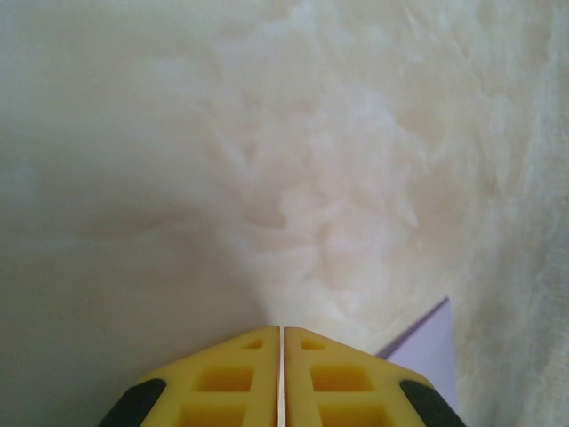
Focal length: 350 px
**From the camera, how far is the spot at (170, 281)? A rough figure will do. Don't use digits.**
three inches

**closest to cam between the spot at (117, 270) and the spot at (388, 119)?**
the spot at (117, 270)

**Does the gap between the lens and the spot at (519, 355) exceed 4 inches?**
yes

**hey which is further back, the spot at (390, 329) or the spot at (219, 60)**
the spot at (390, 329)

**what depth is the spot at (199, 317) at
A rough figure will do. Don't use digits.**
three inches

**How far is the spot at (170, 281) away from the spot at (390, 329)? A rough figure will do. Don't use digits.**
four inches

